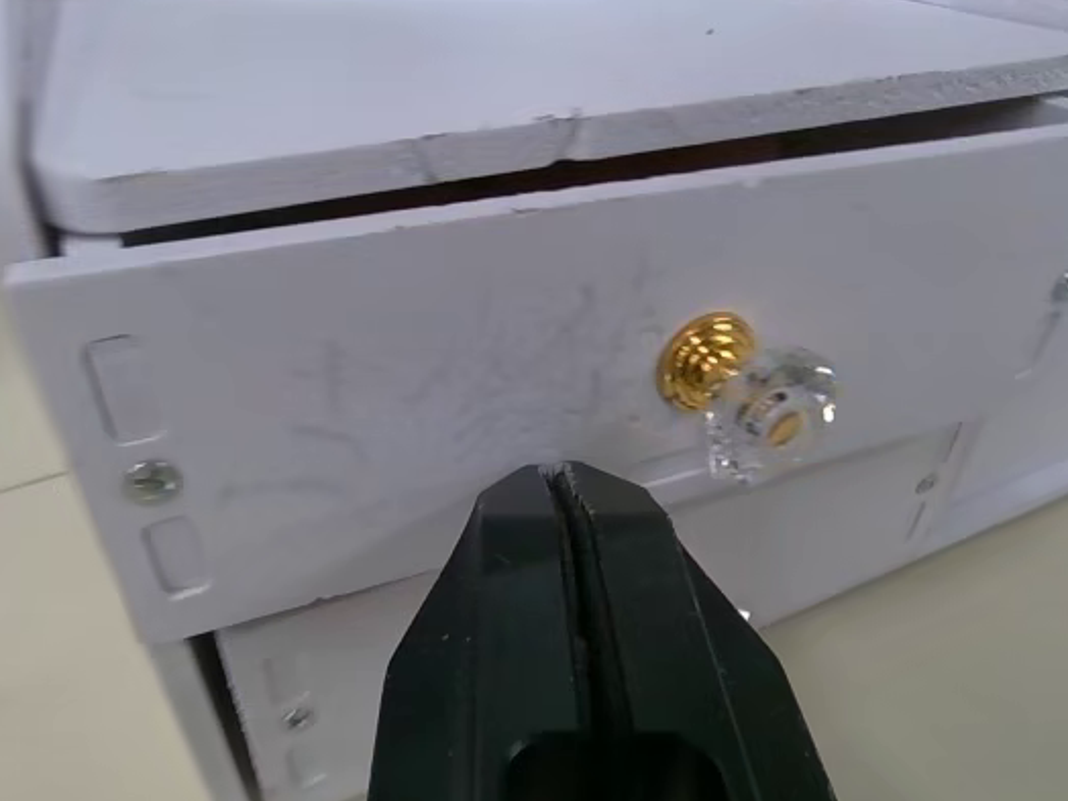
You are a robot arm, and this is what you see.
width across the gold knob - 1.3 centimetres
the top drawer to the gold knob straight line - 3.5 centimetres
